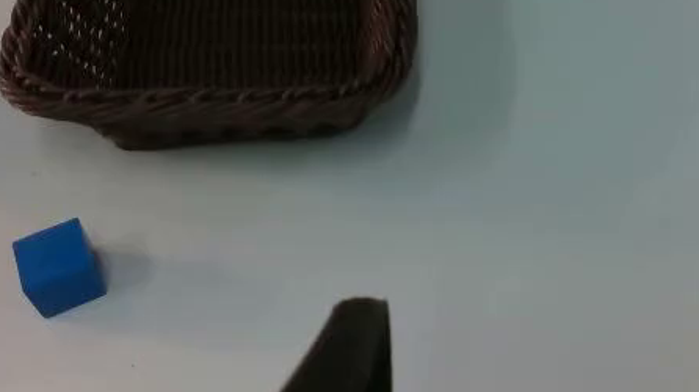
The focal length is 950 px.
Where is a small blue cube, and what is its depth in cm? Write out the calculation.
Position in the image: (58, 262)
Edge pixels: (41, 230), (73, 307)
Apparent size = √((73 − 41)² + (307 − 230)²) = 83 px
Real size ≈ 3.7 cm
Depth = focal length × real size ÷ apparent size = 950 × 3.7 ÷ 83 = 42.3 cm
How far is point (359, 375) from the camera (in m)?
0.09
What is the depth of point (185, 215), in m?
0.46
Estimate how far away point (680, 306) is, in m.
0.42
